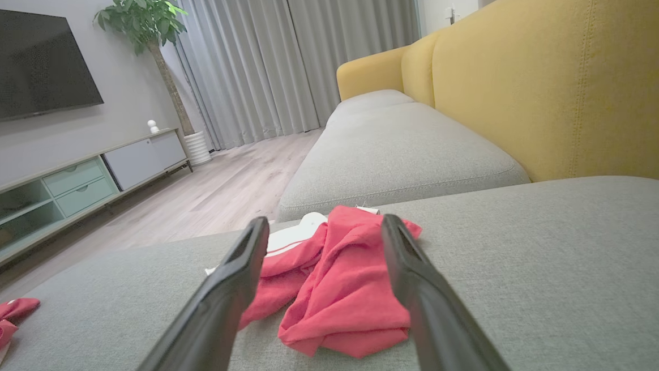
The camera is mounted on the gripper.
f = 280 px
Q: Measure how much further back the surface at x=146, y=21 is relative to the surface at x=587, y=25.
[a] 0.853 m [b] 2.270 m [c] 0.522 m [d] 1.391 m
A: b
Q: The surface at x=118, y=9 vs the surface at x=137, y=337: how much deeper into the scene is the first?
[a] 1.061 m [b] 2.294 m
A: b
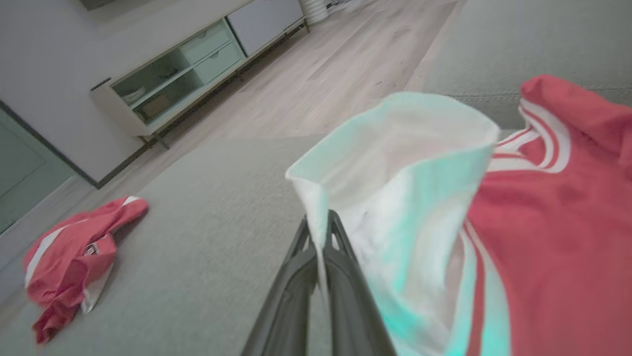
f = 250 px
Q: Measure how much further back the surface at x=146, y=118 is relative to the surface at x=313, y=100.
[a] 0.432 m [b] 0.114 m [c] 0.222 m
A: a
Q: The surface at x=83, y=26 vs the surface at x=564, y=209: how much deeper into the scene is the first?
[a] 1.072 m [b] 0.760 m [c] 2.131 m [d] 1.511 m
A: d
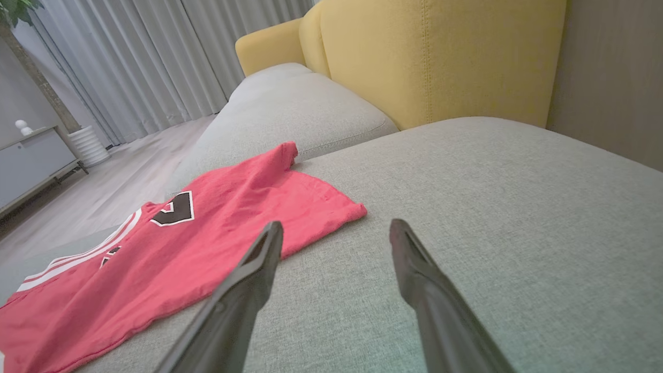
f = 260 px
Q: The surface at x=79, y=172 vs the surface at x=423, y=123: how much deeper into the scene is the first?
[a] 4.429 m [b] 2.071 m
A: b
